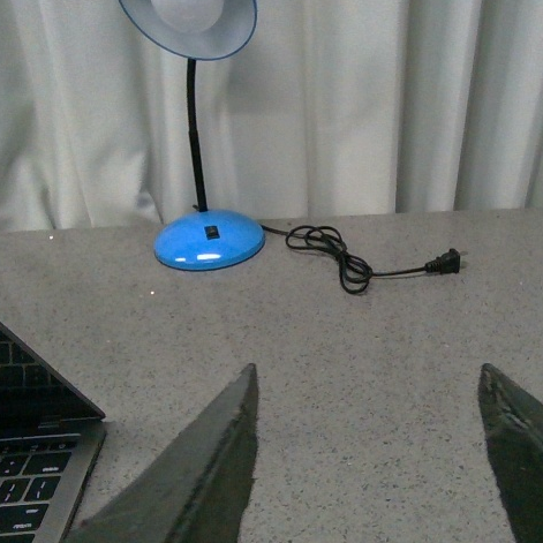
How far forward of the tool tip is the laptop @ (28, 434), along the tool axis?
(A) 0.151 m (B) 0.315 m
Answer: (A) 0.151 m
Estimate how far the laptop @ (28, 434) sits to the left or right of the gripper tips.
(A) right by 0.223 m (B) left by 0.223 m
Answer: (B) left by 0.223 m
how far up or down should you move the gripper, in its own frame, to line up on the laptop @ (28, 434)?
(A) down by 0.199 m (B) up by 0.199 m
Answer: (A) down by 0.199 m
